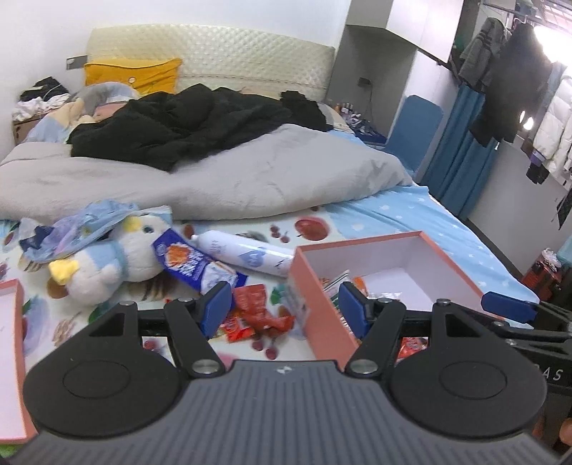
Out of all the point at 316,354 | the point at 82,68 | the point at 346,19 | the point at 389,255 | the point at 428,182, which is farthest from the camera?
the point at 428,182

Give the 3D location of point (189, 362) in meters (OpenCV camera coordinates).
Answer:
(-0.025, 0.036, 0.061)

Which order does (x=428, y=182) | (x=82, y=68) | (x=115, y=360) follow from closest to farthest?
(x=115, y=360) < (x=82, y=68) < (x=428, y=182)

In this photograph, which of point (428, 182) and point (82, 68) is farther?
point (428, 182)

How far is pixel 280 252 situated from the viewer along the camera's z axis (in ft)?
1.685

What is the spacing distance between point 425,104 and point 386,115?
385mm

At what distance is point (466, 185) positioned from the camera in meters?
2.043

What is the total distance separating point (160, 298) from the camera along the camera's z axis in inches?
16.79

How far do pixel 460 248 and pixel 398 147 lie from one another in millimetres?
1316

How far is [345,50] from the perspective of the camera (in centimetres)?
177.2

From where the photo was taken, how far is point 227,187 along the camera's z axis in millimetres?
627

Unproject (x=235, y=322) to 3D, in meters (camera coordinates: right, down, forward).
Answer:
(-0.084, 0.165, 0.428)

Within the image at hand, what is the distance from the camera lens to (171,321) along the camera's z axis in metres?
0.081

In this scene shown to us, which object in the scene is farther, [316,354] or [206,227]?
[206,227]

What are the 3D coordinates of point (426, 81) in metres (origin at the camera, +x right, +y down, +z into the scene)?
(1.115, -1.132, 1.697)

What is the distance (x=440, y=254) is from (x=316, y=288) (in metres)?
0.327

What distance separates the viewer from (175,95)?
78.6cm

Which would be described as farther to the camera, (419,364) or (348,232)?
(348,232)

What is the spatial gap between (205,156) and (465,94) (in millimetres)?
2359

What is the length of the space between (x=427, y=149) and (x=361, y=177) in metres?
1.192

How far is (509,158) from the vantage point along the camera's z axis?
1654 millimetres

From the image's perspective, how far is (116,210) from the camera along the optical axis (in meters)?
0.401

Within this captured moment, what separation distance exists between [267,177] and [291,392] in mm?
670
